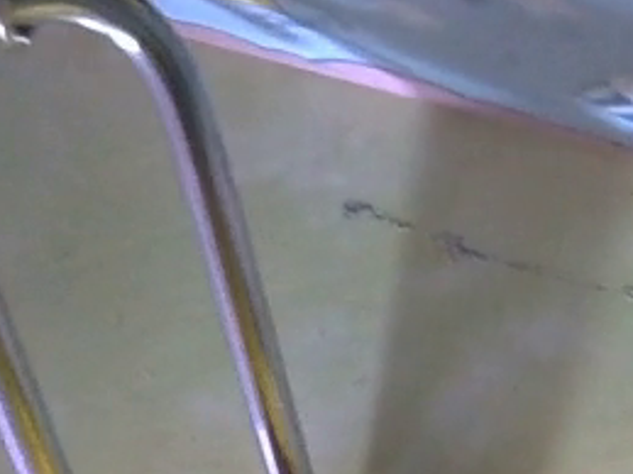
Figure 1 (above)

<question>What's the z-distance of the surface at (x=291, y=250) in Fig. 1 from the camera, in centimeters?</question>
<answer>11.0</answer>
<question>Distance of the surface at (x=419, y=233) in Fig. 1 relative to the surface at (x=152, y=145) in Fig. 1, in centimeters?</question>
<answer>3.3</answer>
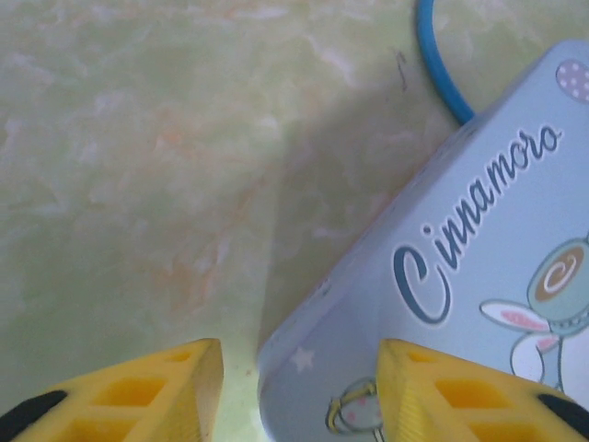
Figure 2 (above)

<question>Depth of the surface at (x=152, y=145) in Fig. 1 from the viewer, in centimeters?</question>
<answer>11.4</answer>
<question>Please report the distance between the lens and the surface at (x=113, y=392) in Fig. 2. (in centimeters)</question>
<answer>6.9</answer>
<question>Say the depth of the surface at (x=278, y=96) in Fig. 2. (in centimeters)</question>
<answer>19.3</answer>
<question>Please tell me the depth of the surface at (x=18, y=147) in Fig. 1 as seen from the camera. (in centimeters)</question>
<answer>11.8</answer>
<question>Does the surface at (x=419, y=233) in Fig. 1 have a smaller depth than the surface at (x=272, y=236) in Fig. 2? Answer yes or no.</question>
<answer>Yes</answer>
